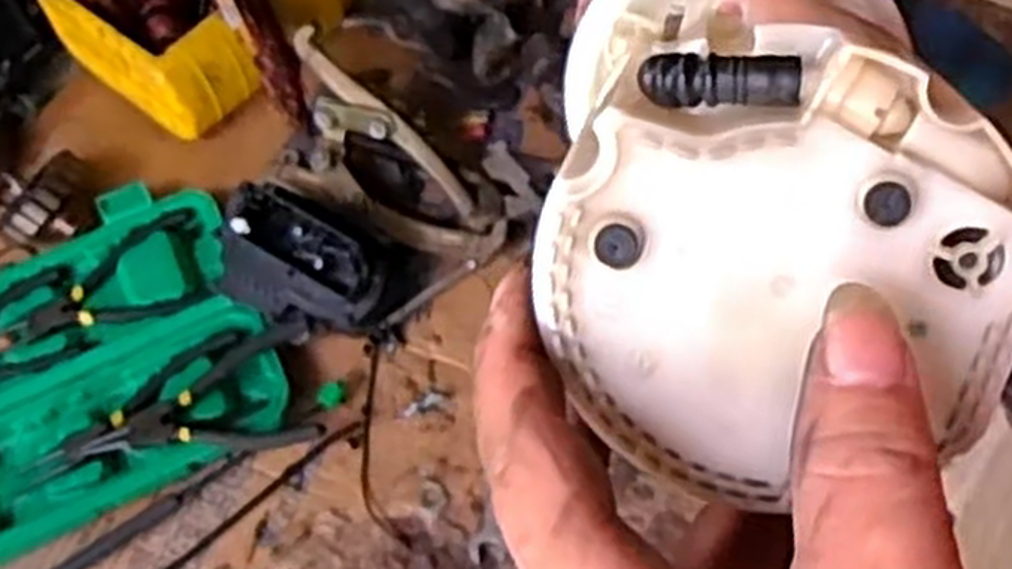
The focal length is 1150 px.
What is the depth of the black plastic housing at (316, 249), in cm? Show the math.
Edge pixels: (221, 257), (387, 257)
Actual size ≈ 11.5 cm
Size in the image = 387 - 221 = 166 px
Depth = focal length × actual size / size in the image = 1150 × 11.5 / 166 = 79.7 cm
